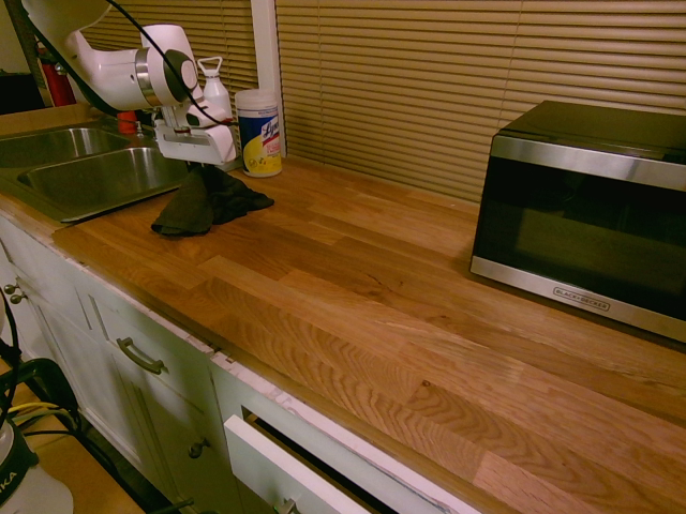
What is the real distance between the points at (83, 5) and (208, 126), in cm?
31.3
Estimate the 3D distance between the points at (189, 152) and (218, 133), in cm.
10.2
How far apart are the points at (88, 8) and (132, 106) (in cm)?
23.2
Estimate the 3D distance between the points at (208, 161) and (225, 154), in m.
0.048
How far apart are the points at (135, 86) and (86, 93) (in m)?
0.081
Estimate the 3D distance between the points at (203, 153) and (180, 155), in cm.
7.6
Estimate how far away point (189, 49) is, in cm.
78.9
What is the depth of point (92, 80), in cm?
68.1
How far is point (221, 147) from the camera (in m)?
0.823
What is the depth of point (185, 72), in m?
0.728
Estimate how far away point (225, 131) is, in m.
0.830
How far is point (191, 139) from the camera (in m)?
0.859
